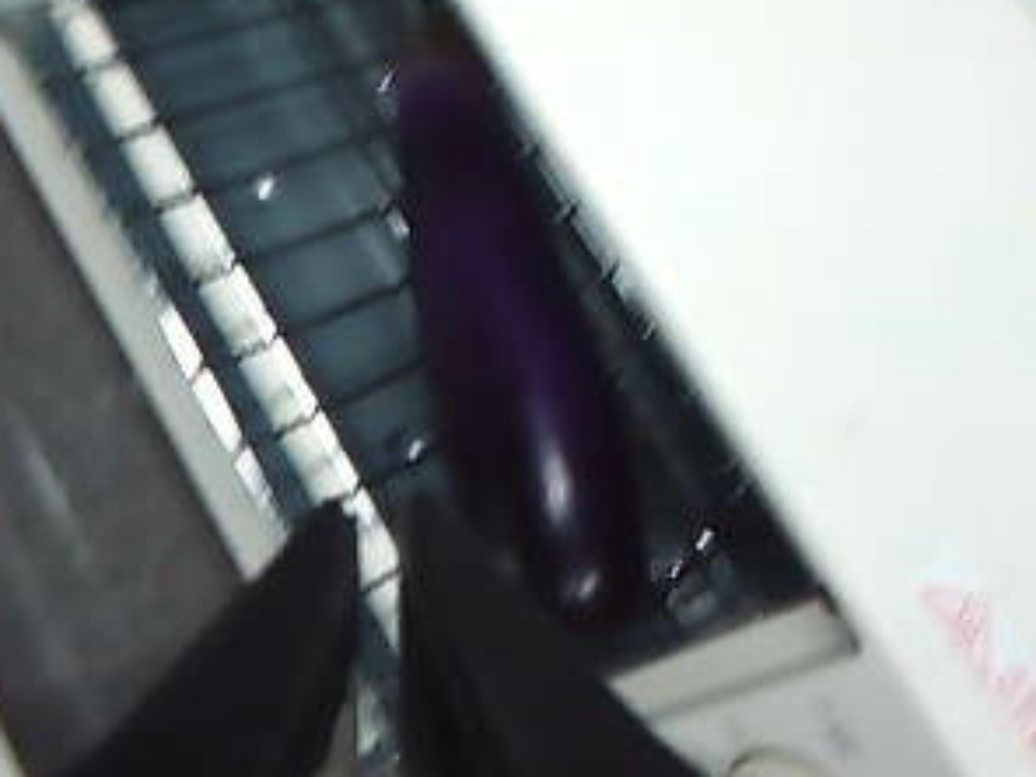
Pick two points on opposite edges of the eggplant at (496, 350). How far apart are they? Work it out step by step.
Real span ≈ 4.8 cm
Edges: (427, 378), (587, 314)
Apparent span = √((587 − 427)² + (378 − 314)²) = 172 px
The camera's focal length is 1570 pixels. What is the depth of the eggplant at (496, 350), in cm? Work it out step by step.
Depth = focal length × real span ÷ apparent span = 1570 × 4.8 ÷ 172 = 43.8 cm
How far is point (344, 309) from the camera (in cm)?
47.5
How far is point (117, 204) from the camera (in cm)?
49.4
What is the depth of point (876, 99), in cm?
41.2
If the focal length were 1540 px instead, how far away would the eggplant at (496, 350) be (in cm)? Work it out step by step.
Depth = focal length × real span ÷ apparent span = 1540 × 4.8 ÷ 172 = 43.0 cm
